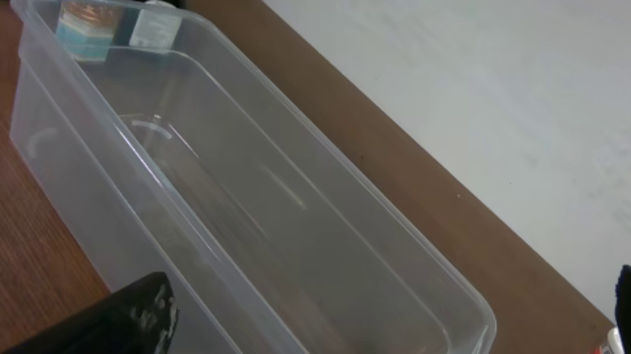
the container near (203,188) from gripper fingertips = 27.8 centimetres
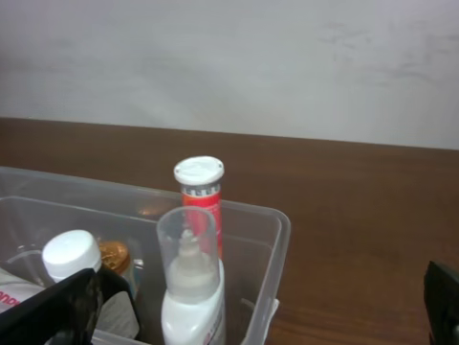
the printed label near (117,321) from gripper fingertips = 17.7 centimetres
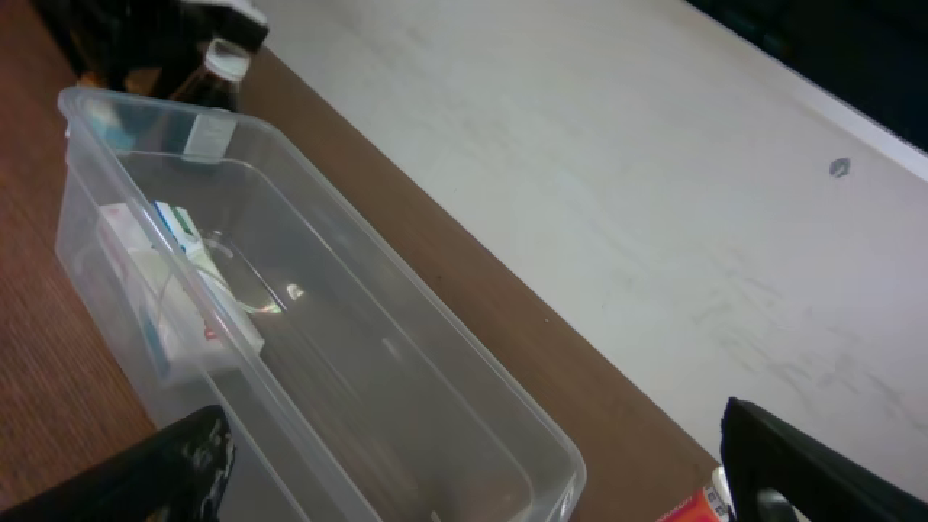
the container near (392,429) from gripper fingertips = 23.8 centimetres
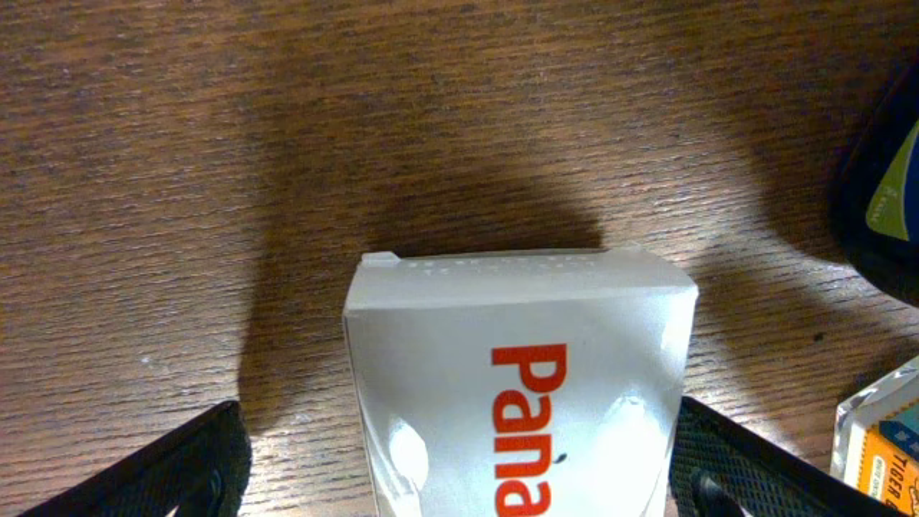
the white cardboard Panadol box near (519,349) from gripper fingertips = 3.8 centimetres
